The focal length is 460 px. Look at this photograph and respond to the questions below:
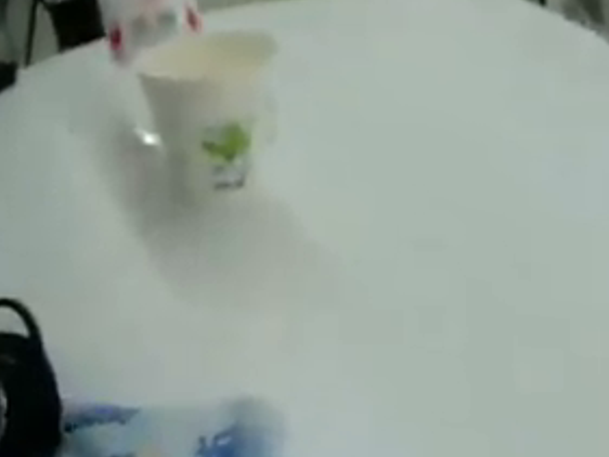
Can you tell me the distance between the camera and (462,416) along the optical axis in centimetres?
15.6

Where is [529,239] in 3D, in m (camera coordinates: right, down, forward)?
(0.126, -0.001, 0.236)

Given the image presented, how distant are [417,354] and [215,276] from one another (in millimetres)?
95

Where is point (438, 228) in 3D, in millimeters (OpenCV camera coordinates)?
(71, -2, 237)

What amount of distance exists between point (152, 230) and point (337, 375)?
0.401 ft

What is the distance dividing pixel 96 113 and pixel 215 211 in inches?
7.06

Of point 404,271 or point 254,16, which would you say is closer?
point 404,271

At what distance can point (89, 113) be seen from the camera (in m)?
0.344

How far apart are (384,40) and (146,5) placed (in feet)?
1.039

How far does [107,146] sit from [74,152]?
0.024 metres

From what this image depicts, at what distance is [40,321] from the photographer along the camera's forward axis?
0.181m

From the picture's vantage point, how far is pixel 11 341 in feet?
0.526

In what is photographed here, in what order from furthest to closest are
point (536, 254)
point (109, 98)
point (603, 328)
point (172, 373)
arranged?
point (109, 98)
point (536, 254)
point (603, 328)
point (172, 373)

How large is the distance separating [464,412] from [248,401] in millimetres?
83

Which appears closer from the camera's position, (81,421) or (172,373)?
(81,421)

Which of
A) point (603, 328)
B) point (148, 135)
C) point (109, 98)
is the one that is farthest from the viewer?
point (109, 98)

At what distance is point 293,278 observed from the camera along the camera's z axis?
8.08 inches

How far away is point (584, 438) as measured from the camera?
0.149m

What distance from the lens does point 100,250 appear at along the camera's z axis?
0.712 feet

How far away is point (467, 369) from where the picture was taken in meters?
0.172

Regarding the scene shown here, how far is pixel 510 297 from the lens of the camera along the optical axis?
0.665 feet

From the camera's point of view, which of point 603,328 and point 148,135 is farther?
point 148,135

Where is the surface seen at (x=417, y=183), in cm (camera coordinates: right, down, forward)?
(6.7, -2.9, 26.7)
